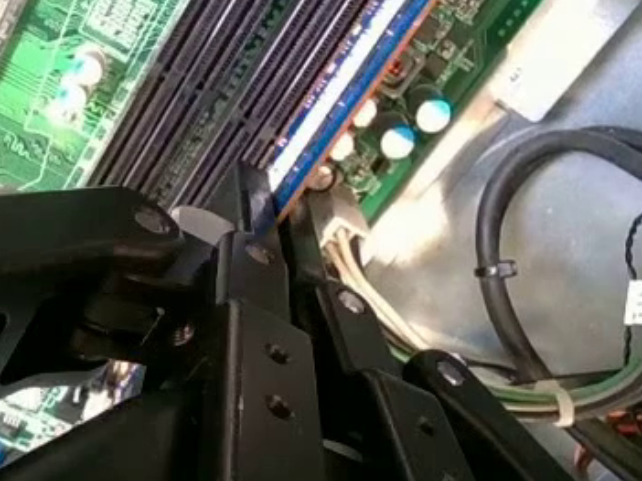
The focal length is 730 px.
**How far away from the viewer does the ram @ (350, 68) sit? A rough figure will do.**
15 cm

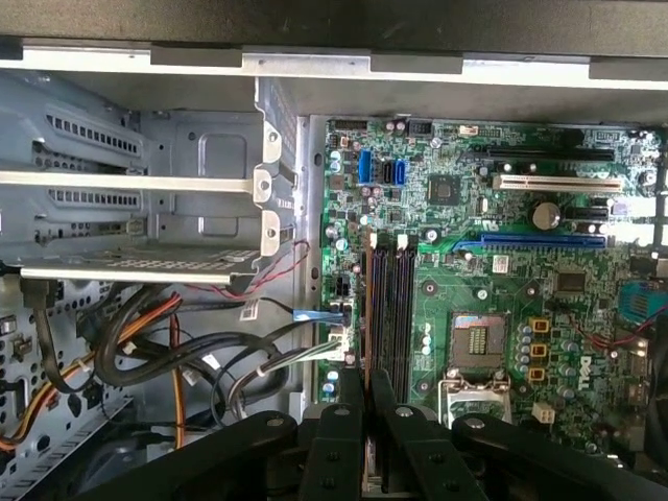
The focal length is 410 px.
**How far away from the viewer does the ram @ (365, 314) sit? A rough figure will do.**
30 cm

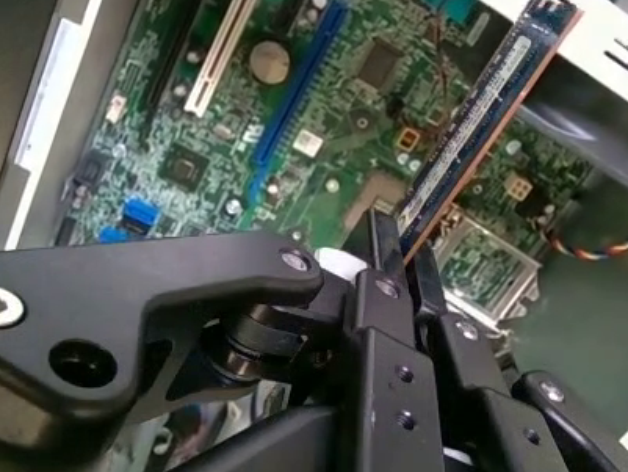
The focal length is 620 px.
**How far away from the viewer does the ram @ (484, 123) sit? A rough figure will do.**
13 cm

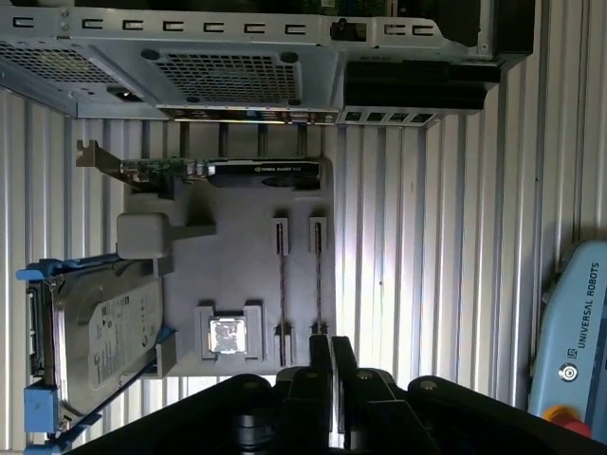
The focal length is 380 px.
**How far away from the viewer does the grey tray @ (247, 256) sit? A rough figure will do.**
37 cm

